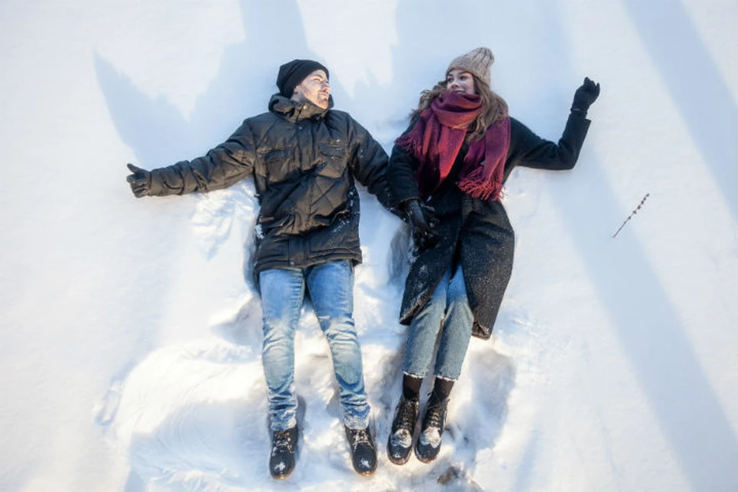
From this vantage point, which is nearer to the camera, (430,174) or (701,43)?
(430,174)

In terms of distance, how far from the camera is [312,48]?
283 cm

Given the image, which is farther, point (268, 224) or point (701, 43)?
point (701, 43)

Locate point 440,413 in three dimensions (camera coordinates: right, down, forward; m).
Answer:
(0.31, 0.74, 2.14)

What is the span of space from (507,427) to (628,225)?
47.7 inches

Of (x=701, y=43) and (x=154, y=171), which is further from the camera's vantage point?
(x=701, y=43)

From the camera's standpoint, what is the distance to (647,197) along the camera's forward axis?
258 centimetres

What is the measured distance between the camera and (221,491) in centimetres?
202

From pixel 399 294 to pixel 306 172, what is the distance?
0.74 metres

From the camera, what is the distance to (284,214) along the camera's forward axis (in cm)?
222

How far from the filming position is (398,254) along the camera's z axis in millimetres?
2471

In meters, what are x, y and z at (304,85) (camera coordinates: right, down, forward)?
(-0.31, -0.78, 2.38)

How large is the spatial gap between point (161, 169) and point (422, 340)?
1396mm

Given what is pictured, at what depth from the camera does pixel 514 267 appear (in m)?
2.44

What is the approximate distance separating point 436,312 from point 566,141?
3.63 ft

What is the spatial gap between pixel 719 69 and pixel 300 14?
2.44m

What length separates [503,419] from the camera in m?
2.21

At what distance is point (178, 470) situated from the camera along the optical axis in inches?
80.6

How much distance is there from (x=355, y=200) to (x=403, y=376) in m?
0.85

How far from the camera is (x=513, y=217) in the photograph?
252cm

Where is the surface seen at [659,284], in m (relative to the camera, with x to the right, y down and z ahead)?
(1.44, 0.19, 2.43)
